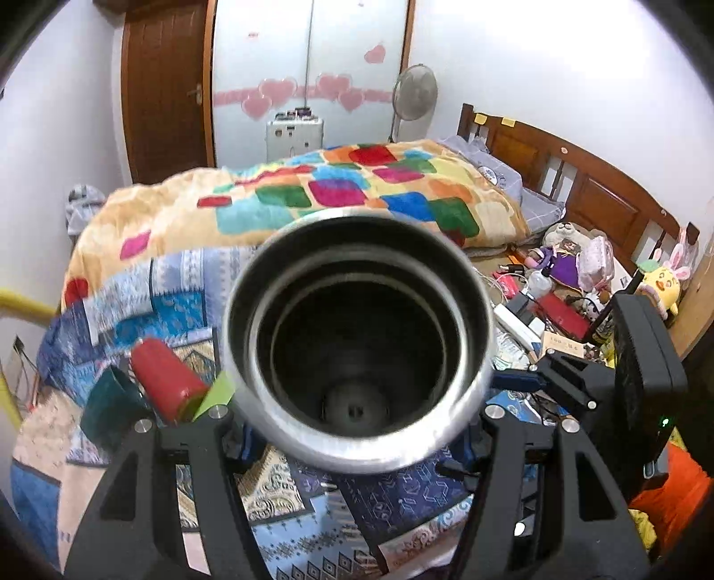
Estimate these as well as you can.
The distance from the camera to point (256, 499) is 0.183 metres.
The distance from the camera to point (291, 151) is 1.545 metres.
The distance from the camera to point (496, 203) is 0.891 metres.
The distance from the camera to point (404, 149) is 1.081 metres.
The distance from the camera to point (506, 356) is 0.558 metres.
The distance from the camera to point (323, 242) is 0.106 metres.
